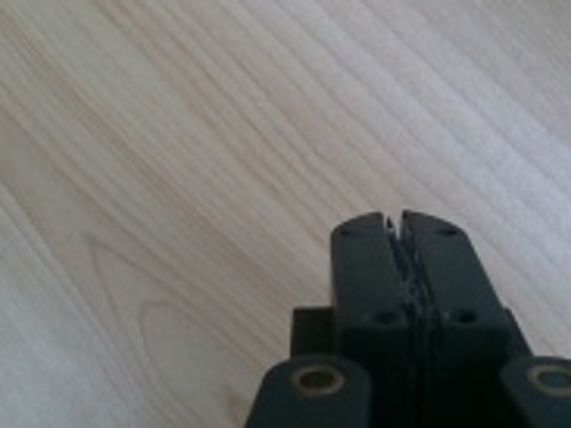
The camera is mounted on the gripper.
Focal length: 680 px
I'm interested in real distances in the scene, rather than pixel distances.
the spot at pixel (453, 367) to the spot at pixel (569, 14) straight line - 17.0 centimetres
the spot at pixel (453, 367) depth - 7.8 centimetres
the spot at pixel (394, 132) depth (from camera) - 21.7 centimetres
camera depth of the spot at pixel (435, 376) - 7.8 centimetres
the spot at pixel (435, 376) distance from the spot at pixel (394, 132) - 14.7 centimetres
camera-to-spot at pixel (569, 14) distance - 21.0 centimetres
